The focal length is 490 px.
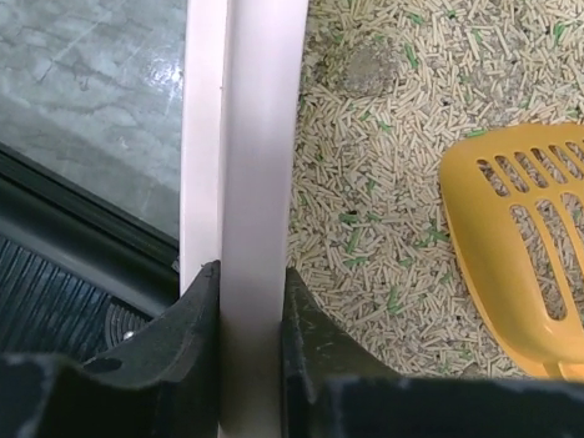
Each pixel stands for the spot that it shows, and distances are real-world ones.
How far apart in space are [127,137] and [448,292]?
0.557 ft

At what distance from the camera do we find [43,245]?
0.18 metres

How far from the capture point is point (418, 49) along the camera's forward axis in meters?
0.21

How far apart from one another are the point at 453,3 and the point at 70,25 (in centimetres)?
17.4

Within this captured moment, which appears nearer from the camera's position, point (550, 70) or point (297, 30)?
point (297, 30)

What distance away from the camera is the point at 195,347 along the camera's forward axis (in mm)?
83

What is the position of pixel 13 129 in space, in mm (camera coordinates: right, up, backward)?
(-134, 43, -229)

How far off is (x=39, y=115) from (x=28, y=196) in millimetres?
62

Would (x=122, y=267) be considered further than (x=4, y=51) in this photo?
No

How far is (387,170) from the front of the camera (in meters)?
0.22

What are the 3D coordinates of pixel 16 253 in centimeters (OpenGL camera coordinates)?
(-10.2, -1.3, -17.7)

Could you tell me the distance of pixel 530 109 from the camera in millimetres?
219

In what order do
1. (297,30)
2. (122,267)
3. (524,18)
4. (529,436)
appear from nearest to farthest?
(529,436) → (297,30) → (122,267) → (524,18)

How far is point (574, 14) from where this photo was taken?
21.5 centimetres

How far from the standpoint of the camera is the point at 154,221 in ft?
0.78

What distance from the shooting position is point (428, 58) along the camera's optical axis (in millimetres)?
216

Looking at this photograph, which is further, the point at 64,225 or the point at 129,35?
the point at 129,35

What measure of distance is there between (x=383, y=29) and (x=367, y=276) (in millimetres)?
111

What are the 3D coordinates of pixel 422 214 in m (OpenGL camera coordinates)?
(0.059, 0.002, -0.225)

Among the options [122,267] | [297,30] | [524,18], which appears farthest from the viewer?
[524,18]

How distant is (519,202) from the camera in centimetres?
19.2

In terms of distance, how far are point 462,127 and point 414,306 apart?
0.09m

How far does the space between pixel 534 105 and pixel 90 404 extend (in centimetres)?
22.9
